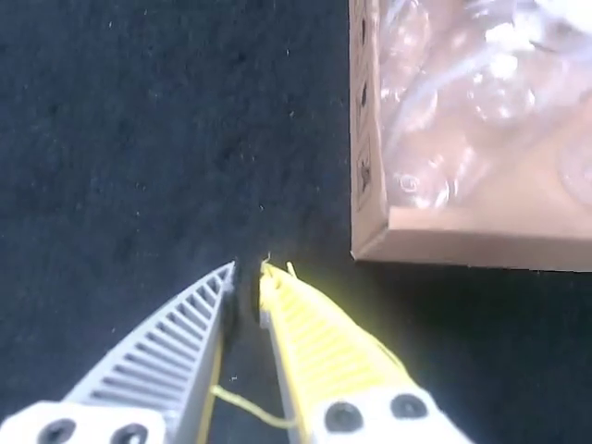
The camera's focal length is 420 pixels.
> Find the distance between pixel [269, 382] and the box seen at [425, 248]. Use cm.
7.9
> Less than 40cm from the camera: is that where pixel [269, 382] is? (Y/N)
Y
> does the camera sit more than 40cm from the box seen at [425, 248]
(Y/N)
N
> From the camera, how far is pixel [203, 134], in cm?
20.9
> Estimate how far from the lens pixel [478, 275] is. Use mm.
186
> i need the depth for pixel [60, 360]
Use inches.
6.6
